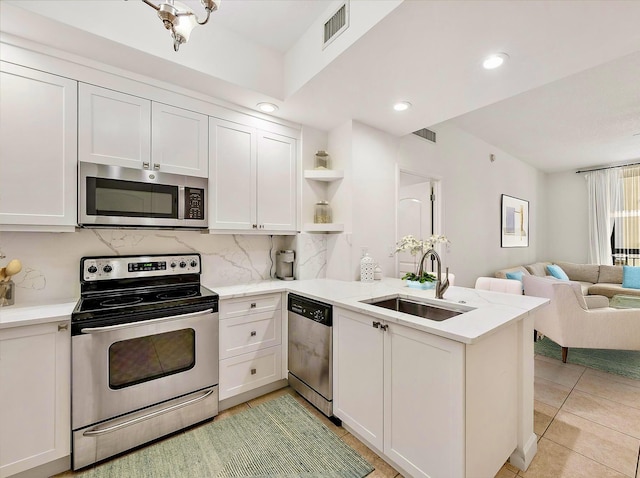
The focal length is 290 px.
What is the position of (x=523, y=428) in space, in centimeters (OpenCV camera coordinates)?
(117, 109, 166)

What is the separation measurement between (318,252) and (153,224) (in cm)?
151

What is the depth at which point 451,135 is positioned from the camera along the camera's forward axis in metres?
3.94

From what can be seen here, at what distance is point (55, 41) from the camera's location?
1.70 m

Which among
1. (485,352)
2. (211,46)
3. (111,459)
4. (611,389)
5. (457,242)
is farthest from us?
(457,242)

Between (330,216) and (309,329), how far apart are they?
1.23 meters

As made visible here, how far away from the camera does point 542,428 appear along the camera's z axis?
202 cm

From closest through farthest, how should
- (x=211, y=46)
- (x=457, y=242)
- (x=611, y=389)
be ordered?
(x=211, y=46) < (x=611, y=389) < (x=457, y=242)

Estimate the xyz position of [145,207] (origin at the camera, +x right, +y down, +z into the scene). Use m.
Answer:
(-1.24, -0.22, 2.05)

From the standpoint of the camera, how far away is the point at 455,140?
13.1 ft

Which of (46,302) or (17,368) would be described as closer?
(17,368)

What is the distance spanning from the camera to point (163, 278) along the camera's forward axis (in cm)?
229

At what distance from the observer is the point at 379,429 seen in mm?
1659

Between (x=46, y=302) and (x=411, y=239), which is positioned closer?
(x=46, y=302)

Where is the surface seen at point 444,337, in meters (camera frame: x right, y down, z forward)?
(0.57, 0.45, 1.32)

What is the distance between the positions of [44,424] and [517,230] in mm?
6554

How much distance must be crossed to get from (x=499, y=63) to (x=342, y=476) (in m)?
2.65

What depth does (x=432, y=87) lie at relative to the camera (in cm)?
218

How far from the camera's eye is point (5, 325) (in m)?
1.44

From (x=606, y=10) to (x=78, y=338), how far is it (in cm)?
322

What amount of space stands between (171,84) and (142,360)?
1.94 metres

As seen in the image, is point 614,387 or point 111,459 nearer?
point 111,459

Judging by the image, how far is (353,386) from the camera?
184cm
